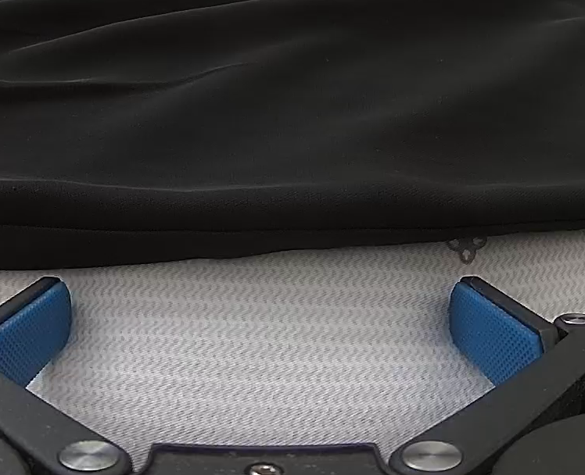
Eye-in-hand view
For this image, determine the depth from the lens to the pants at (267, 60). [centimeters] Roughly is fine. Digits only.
21

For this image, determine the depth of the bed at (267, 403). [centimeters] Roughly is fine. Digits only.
14

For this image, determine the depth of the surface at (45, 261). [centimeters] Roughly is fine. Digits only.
16

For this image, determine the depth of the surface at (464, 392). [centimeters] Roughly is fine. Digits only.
14

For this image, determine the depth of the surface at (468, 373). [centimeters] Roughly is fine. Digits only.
14

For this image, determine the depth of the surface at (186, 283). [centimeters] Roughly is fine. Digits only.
16

